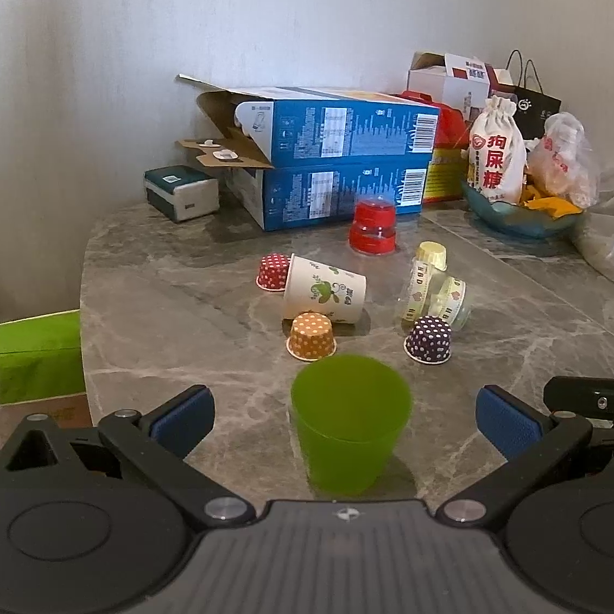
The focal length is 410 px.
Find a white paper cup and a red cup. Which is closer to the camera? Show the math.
White paper cup: at (324, 295), depth ≈ 38.6 cm
Red cup: at (372, 226), depth ≈ 54.0 cm
Compare the depths: 38.6 < 54.0
Closer to the camera: white paper cup
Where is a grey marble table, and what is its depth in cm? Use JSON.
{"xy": [170, 302], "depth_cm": 42.9}
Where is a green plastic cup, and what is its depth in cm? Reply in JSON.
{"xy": [348, 422], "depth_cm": 25.0}
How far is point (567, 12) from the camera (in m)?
0.75
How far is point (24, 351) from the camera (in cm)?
34.8
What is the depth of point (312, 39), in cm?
69.5
